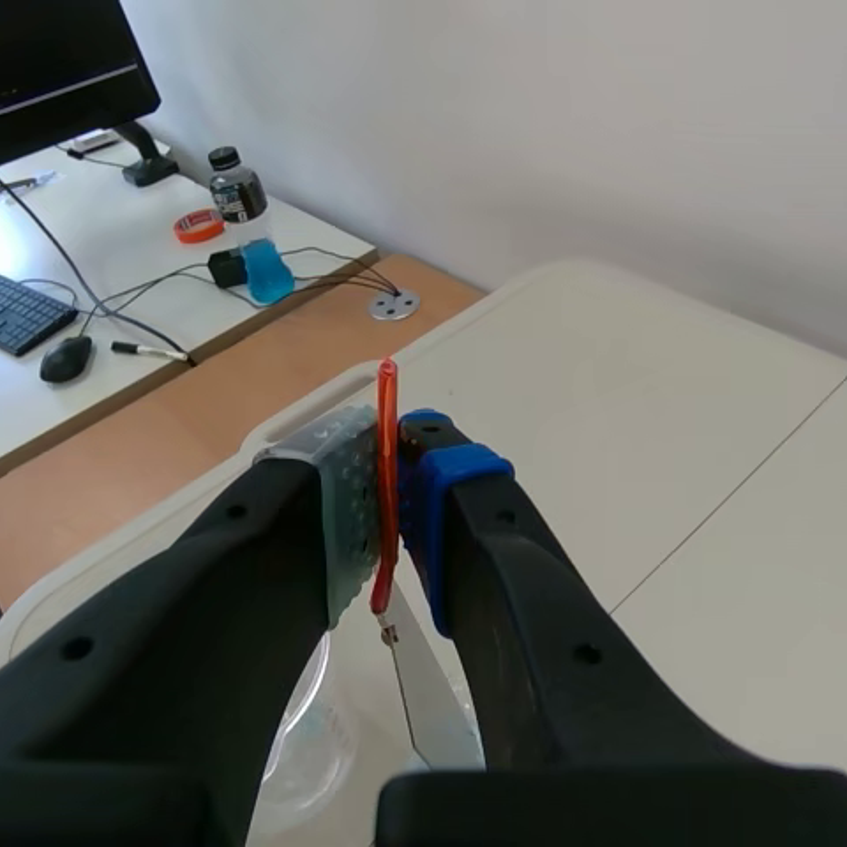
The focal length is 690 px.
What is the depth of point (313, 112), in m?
1.075
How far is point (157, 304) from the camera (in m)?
1.077
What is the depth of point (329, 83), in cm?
100.3
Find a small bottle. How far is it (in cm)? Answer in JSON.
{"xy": [239, 193], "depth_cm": 92.9}
